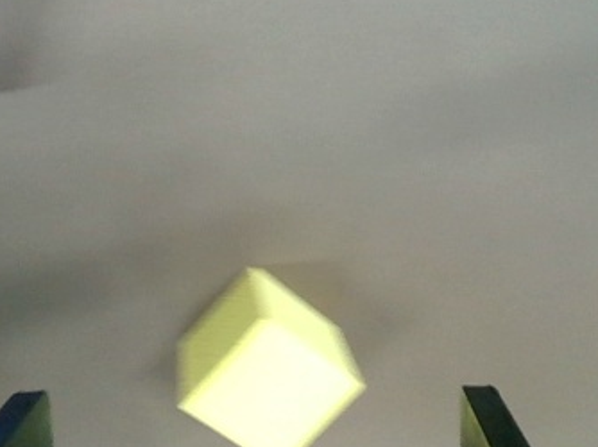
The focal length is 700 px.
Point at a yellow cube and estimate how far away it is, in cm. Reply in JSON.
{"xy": [269, 374], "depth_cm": 33.0}
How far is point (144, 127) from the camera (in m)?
0.350
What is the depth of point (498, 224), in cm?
39.5
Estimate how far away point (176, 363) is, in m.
0.387
